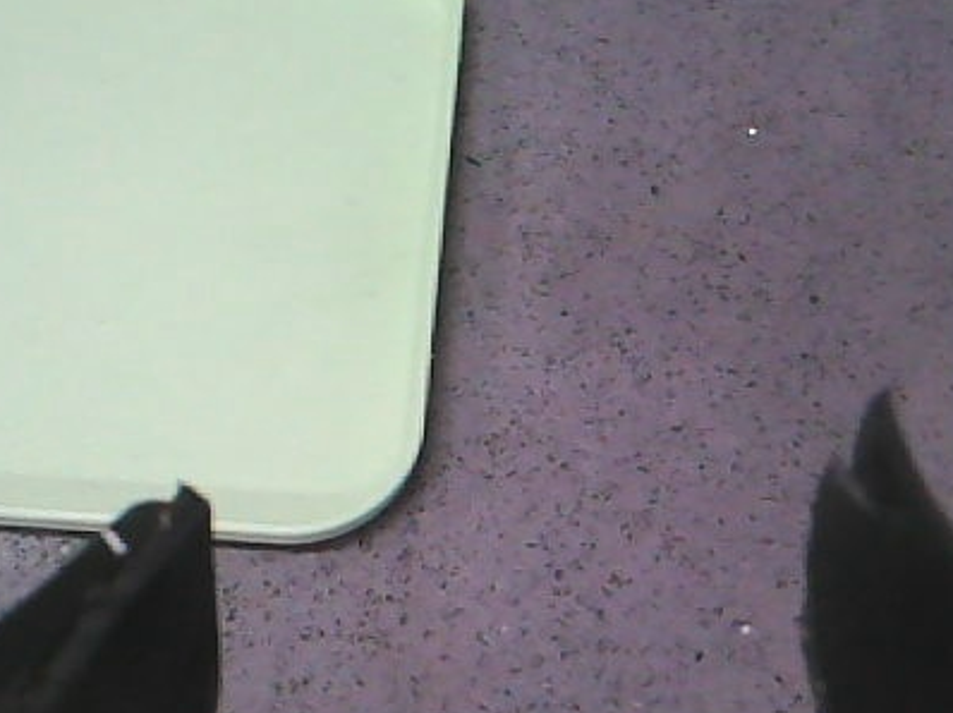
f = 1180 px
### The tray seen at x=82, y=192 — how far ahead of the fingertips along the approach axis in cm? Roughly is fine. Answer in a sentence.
In the pointing direction, the distance still to close between the jaws and the tray is 27 cm.

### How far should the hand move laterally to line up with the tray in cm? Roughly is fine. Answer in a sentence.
For the fingers to line up with the tray, the hand should shift 14 cm left.

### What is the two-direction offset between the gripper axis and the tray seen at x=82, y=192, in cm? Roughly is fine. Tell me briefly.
You'd move 14 cm left and 5 cm down.

